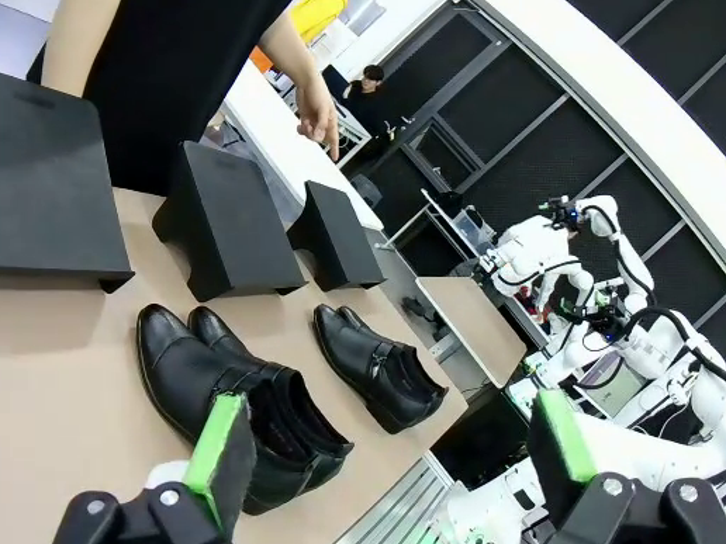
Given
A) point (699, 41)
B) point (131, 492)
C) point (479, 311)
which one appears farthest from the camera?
point (699, 41)

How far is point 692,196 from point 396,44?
3.118m

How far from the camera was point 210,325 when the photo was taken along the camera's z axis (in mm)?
622

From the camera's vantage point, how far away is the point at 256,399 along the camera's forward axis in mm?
513

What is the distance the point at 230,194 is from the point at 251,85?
1.238 meters

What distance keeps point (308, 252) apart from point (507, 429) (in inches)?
53.19

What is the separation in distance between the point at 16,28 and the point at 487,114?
4.029m

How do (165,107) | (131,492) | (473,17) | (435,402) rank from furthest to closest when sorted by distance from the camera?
(473,17) > (435,402) > (165,107) > (131,492)

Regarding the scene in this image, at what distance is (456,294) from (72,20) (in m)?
2.209

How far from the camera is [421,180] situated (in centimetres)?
485.8

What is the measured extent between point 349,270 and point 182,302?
0.462 meters

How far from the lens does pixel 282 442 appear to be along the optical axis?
0.506m

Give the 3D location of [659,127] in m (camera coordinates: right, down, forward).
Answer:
(2.473, -1.218, 3.661)

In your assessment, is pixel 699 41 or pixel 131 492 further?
pixel 699 41

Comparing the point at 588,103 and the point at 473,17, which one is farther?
the point at 473,17

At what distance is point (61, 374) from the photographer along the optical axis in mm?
434

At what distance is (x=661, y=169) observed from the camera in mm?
3656

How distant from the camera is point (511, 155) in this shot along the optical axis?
4523 mm

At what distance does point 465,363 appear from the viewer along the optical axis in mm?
2157

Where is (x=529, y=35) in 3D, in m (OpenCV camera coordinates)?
(1.506, -2.171, 4.159)

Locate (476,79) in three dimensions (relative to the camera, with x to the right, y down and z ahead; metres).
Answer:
(1.085, -1.875, 4.633)

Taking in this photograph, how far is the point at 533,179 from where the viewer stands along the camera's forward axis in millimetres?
4438

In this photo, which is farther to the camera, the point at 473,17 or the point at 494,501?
the point at 473,17
